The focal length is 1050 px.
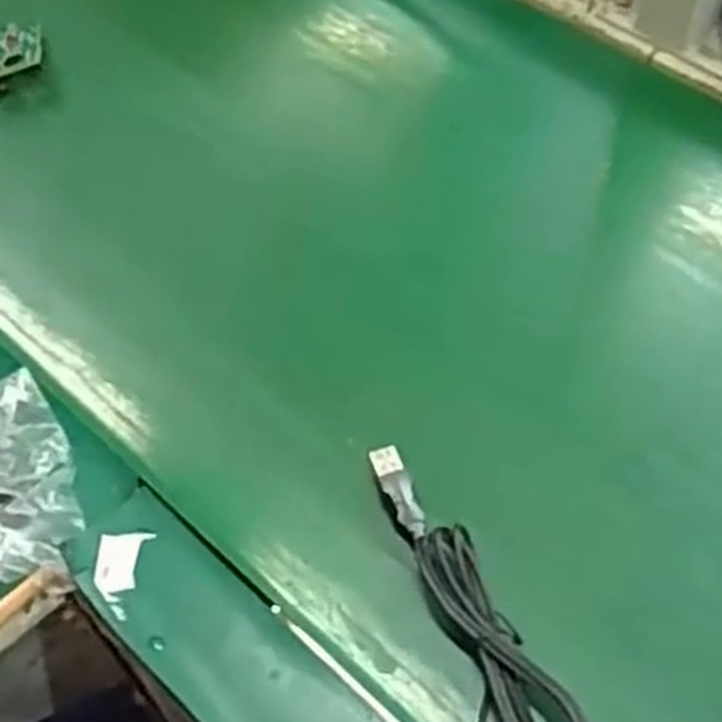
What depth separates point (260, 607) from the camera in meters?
0.451

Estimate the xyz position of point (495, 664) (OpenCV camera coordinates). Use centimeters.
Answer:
(5.4, 12.2, 42.1)

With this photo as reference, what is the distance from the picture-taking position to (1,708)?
55.3cm

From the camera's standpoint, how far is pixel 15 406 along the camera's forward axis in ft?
1.658

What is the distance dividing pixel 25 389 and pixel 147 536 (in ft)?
0.332

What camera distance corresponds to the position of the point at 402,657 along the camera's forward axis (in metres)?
0.437

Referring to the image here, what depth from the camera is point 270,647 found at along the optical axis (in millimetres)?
440

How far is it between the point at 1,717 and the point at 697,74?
543 millimetres

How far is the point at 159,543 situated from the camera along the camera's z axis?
0.466m

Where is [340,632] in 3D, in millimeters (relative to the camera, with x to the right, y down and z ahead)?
(-8, 115, 444)

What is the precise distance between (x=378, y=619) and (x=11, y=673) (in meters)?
0.212

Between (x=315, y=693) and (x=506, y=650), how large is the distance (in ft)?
0.260

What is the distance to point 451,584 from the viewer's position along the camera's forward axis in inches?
17.14

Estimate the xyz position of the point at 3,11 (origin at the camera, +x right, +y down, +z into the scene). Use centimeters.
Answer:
(-24.4, -23.9, 72.2)

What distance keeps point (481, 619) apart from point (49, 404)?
0.751ft

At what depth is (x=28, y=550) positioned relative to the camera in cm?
46.3

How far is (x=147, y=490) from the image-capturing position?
19.05 inches
